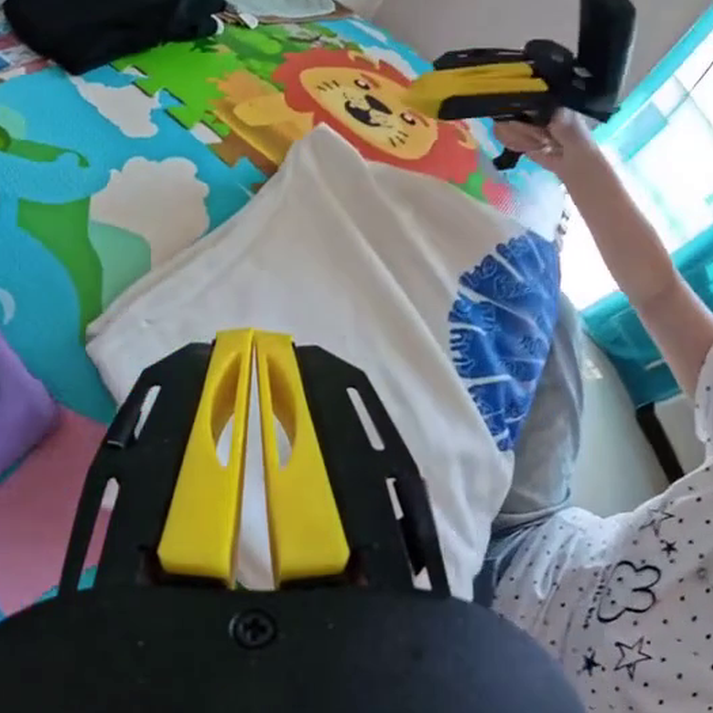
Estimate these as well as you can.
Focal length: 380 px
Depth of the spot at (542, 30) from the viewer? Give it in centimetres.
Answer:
about 141.9 cm
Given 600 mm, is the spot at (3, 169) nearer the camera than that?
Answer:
yes
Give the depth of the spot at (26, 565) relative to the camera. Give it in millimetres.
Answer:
about 201 mm
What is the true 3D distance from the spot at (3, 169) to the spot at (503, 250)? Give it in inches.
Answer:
about 24.9 in
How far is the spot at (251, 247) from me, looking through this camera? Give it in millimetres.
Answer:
about 336 mm
